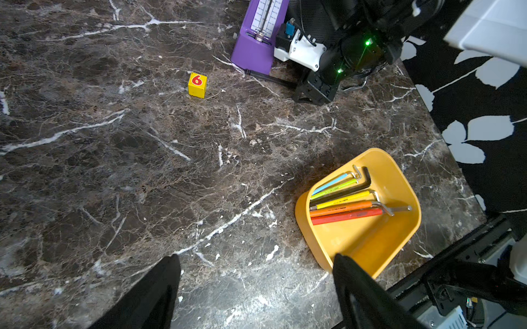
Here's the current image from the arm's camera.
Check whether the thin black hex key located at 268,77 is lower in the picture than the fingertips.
No.
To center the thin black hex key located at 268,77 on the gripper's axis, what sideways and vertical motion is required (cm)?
It's 2.0 cm right and 5.4 cm up.
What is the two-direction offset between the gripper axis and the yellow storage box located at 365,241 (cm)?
It's 21.2 cm right and 21.7 cm down.
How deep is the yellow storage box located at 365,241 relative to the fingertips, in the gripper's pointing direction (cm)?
Around 19.8 cm to go.
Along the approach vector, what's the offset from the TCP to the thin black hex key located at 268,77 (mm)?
Around 401 mm to go.
